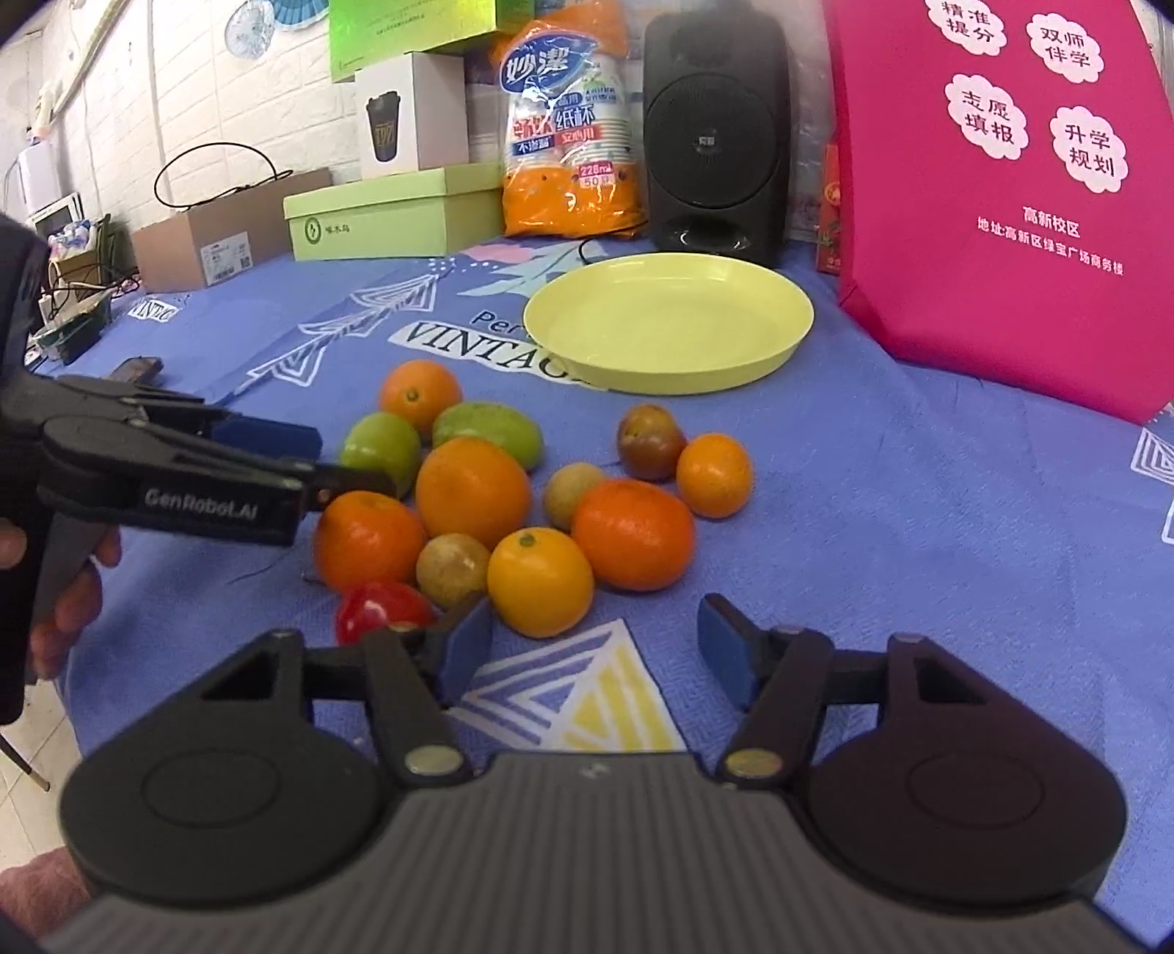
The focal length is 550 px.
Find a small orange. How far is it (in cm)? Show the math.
Pixel: (539, 582)
Edges: (515, 532), (565, 631)
Size in pixels = √((565 − 515)² + (631 − 532)²) = 111 px
Actual size ≈ 3.6 cm
Distance = focal length × actual size / size in pixels = 550 × 3.6 / 111 = 17.8 cm
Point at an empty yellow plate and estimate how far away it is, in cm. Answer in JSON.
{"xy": [663, 383], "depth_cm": 29.4}
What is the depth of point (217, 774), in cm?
4.5
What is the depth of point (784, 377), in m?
0.31
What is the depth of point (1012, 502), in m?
0.21
